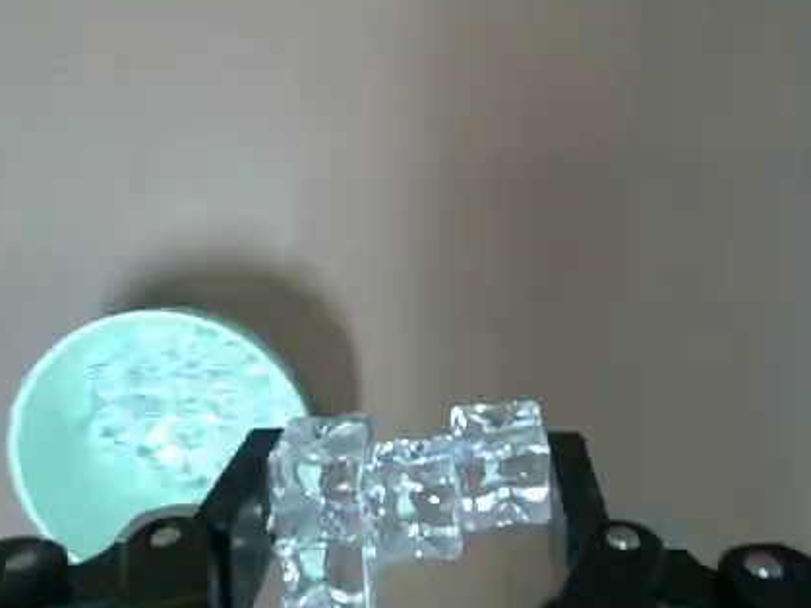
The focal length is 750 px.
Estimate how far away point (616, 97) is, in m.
0.374
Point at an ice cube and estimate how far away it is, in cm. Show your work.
Pixel: (413, 490)
Opposite edges: (408, 441), (419, 558)
Apparent size = √((419 - 408)² + (558 - 441)²) = 118 px
Physical size ≈ 2.1 cm
Distance from the camera = focal length · physical size / apparent size = 750 · 2.1 / 118 = 13.3 cm
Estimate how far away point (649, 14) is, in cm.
36.8
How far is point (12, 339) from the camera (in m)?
0.380
